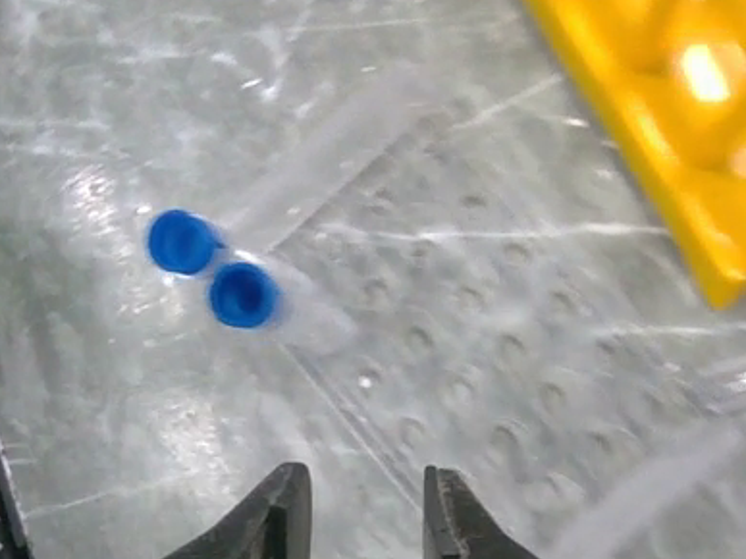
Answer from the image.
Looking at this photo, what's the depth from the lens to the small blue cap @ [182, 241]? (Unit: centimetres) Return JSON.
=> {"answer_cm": 17}
